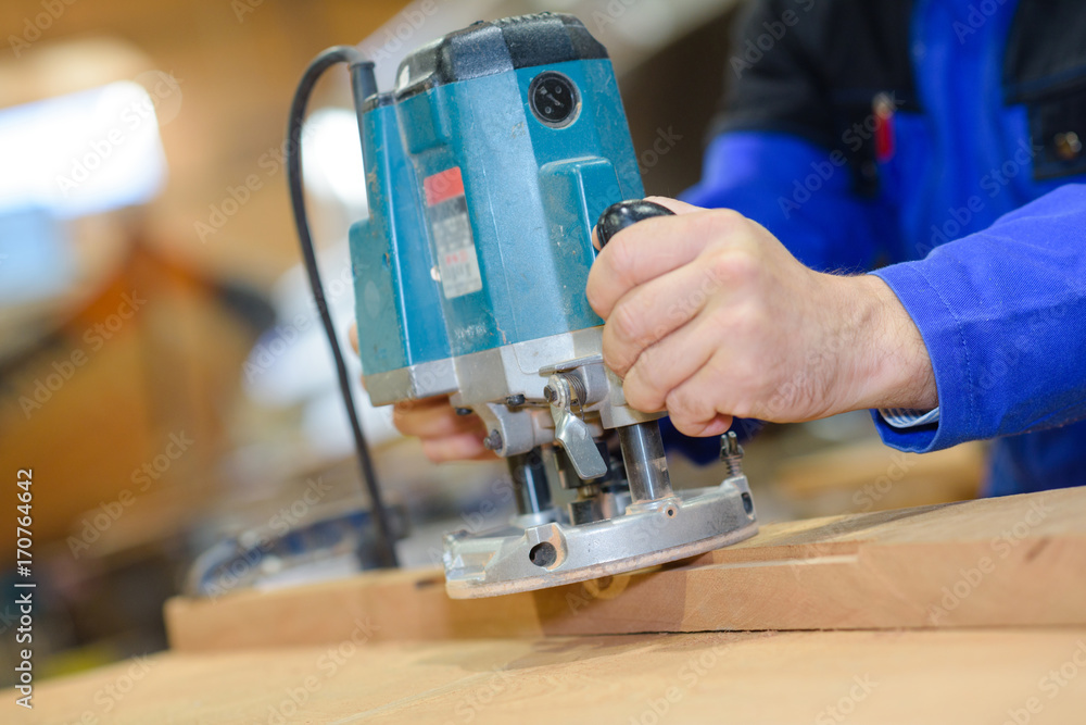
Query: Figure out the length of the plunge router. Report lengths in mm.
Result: 286 millimeters
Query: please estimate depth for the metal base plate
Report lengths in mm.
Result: 729 millimeters
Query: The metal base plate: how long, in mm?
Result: 156 millimeters
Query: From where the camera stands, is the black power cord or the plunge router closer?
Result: the plunge router
